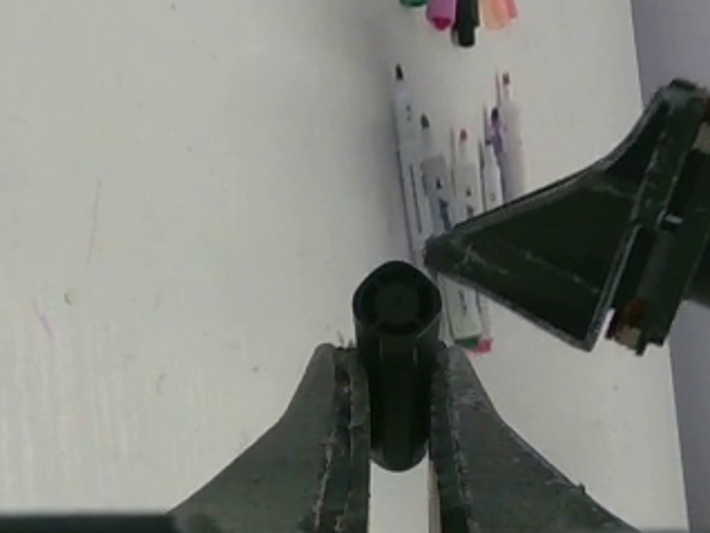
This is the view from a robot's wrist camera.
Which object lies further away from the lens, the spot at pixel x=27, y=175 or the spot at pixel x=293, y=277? The spot at pixel x=293, y=277
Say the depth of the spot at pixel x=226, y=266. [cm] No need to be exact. 29 cm
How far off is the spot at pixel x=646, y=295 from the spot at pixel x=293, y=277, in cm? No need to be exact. 13 cm
